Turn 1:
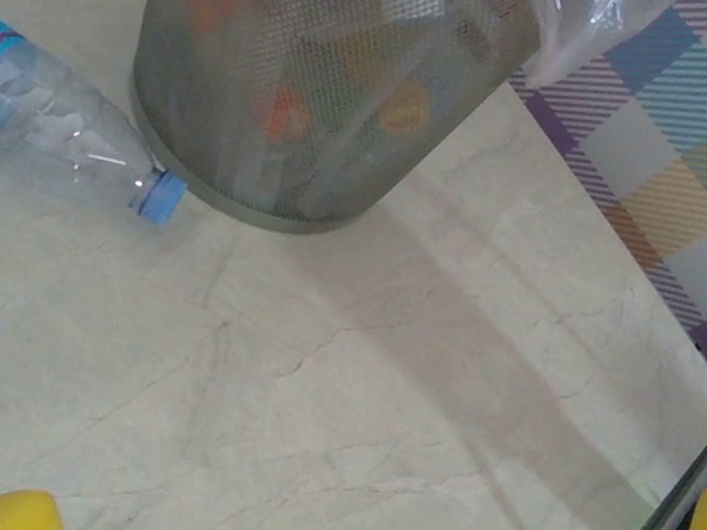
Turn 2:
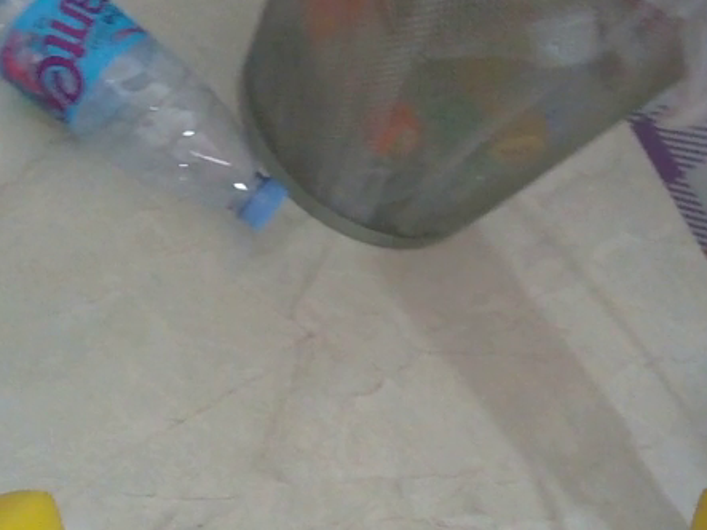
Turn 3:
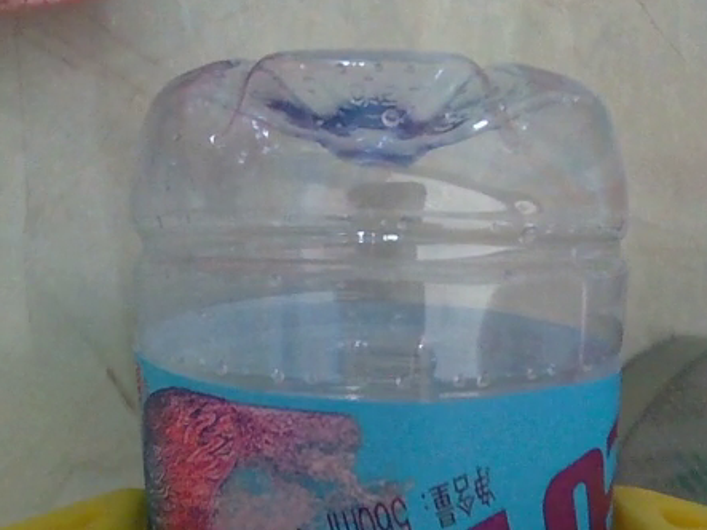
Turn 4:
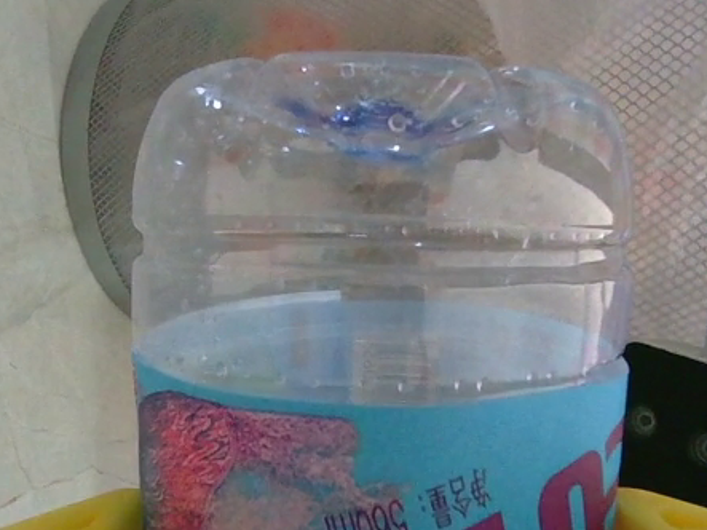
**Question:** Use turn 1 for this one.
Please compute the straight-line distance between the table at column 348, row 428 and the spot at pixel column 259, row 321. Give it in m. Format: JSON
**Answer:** {"estimate_m": 0.090}

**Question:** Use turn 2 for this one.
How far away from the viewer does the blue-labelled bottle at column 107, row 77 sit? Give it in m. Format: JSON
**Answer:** {"estimate_m": 0.331}

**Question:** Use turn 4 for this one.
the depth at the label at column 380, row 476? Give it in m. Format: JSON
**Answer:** {"estimate_m": 0.064}

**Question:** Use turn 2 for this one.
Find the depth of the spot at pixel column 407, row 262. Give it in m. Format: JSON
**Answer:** {"estimate_m": 0.454}

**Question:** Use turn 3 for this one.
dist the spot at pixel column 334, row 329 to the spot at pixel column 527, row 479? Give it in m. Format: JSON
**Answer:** {"estimate_m": 0.026}

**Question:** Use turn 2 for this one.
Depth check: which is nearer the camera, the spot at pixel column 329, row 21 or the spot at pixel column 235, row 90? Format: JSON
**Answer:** {"estimate": "spot at pixel column 329, row 21"}

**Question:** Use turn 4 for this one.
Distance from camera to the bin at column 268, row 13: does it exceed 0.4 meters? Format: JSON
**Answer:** {"estimate": false}

